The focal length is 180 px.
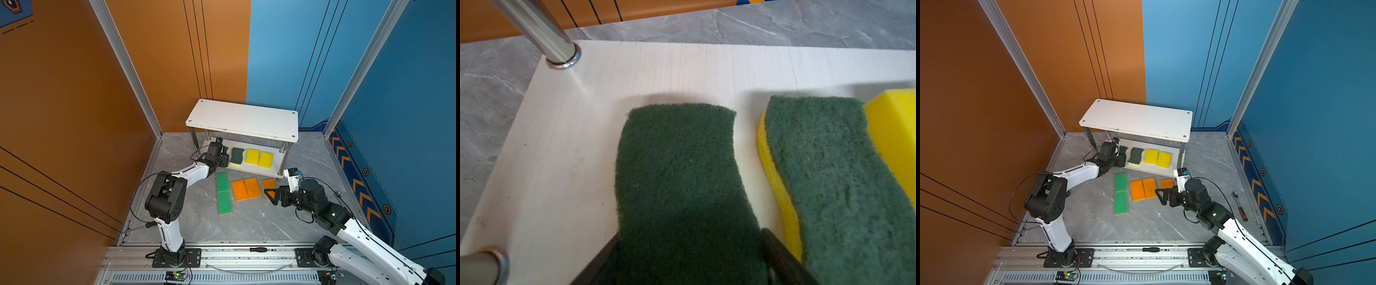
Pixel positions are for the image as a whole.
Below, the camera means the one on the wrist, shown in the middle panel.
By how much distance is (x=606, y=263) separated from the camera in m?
0.071

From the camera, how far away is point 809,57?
166 mm

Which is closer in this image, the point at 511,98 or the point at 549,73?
the point at 549,73

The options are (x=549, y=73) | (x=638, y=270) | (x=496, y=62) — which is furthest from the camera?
(x=496, y=62)

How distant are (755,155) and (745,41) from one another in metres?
0.198

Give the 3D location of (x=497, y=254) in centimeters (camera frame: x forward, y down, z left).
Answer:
(11.6, 6.3, 11.4)

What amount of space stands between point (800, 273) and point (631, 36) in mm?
303

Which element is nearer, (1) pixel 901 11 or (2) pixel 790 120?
(2) pixel 790 120

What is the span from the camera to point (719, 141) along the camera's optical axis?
10.6cm

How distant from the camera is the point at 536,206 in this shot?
0.417ft

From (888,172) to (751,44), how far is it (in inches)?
8.57

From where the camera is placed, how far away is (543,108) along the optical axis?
153 millimetres

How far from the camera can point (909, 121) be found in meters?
0.113

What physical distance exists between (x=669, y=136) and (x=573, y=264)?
0.093m

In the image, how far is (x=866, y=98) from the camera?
14.9 cm

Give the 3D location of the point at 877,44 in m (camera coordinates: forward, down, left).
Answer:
(0.255, -0.135, -0.280)

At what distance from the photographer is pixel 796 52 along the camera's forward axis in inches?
6.61

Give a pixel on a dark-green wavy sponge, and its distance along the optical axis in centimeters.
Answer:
[679,173], 9.8 centimeters
